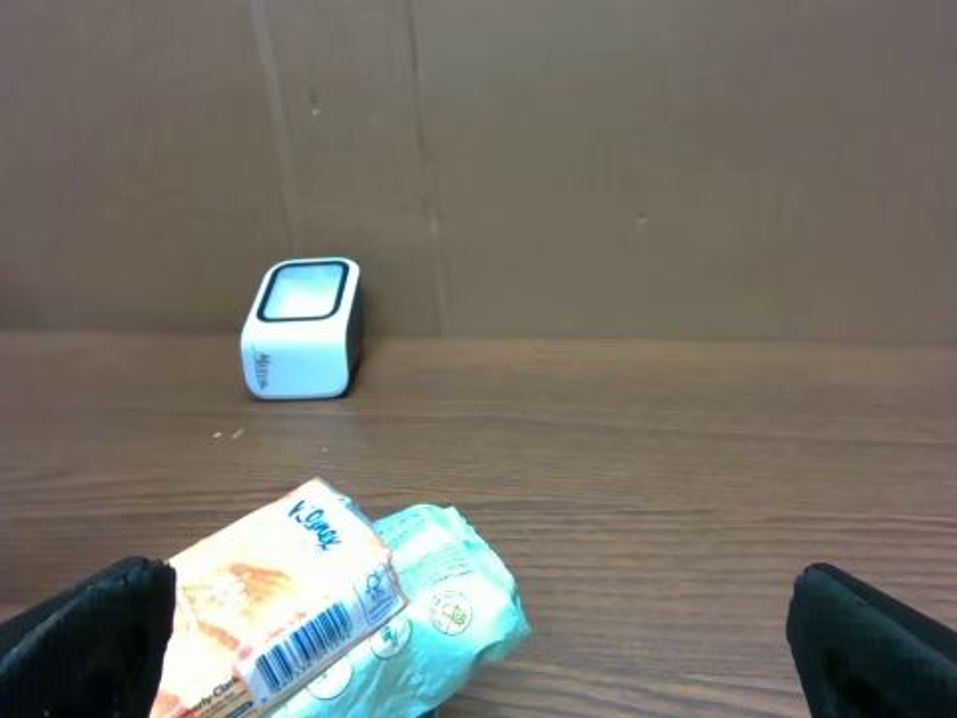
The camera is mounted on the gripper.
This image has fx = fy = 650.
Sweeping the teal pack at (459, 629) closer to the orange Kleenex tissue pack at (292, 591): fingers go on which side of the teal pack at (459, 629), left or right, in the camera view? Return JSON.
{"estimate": "right"}
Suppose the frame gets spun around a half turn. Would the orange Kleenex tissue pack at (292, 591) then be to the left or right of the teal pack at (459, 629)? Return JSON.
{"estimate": "right"}
